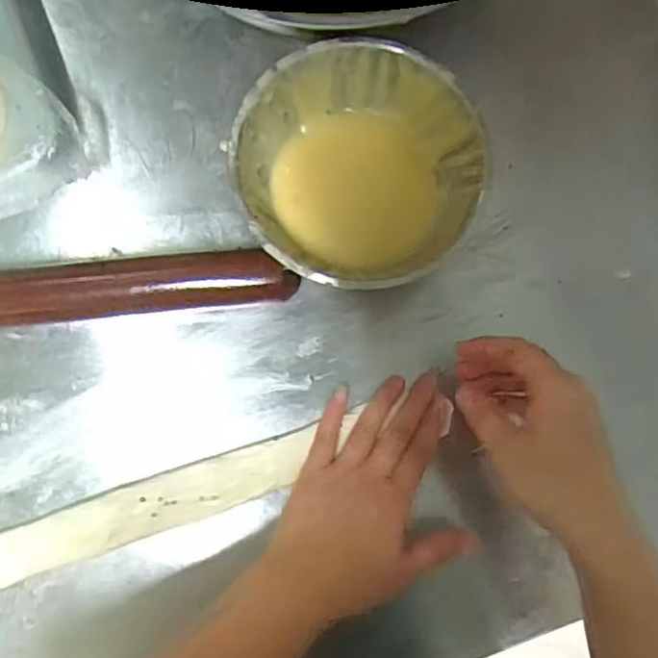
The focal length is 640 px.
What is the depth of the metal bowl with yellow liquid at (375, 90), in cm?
44.9
